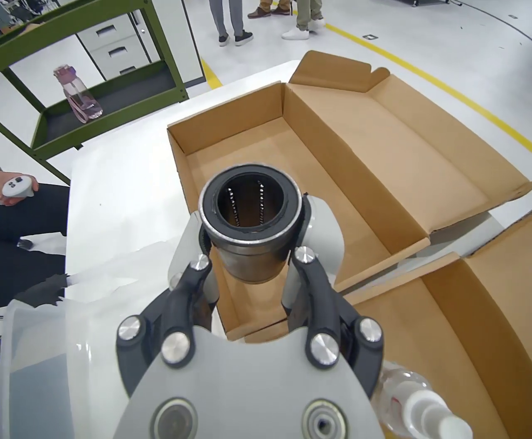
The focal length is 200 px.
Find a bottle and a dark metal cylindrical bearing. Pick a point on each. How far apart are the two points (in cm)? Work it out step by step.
Bottle: at (85, 107), depth ≈ 78.0 cm
Dark metal cylindrical bearing: at (250, 206), depth ≈ 12.9 cm
Offset across the image ≈ 82.1 cm
Depth offset = 78.0 - 12.9 = 65.1 cm
Distance = sqrt(offset across the image^2 + depth offset^2) = sqrt(82.1^2 + 65.1^2) = 104.8 cm
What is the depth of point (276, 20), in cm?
211.1
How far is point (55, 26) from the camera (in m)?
0.47
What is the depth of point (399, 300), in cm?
21.0
